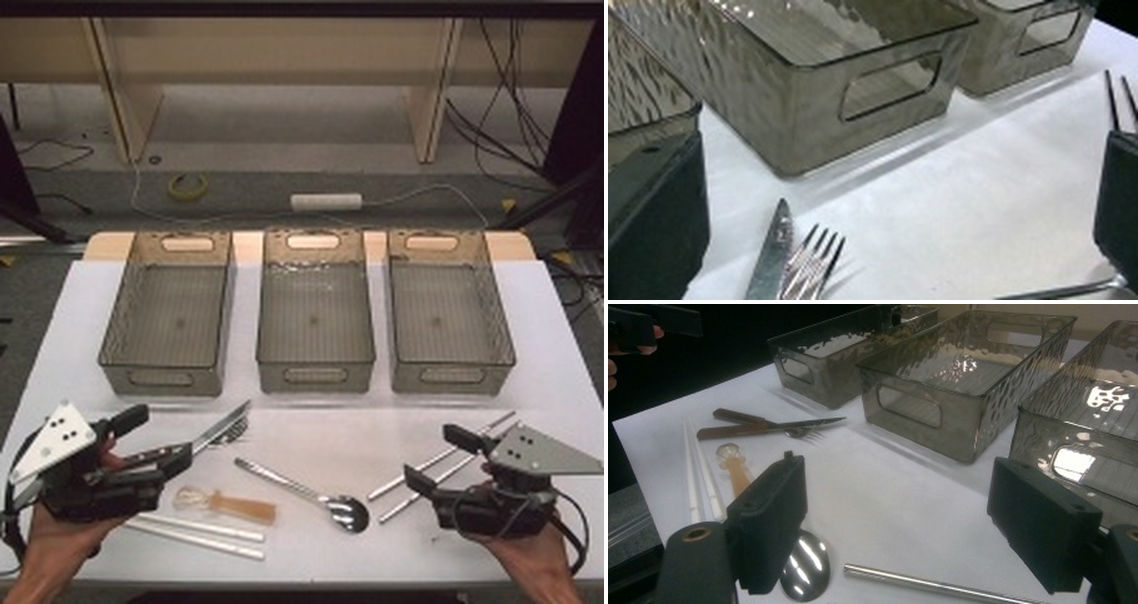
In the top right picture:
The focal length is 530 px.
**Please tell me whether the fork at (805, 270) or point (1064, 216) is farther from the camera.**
Point (1064, 216).

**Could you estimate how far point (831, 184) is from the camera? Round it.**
About 12 inches.

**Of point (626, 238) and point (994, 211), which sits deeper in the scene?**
Point (994, 211).

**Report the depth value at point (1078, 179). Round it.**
About 14 inches.

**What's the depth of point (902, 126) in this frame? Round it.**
About 14 inches.

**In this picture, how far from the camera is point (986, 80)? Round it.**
About 16 inches.

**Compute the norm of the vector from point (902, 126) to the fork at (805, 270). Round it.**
About 5 inches.

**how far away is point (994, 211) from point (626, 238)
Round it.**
About 11 inches.

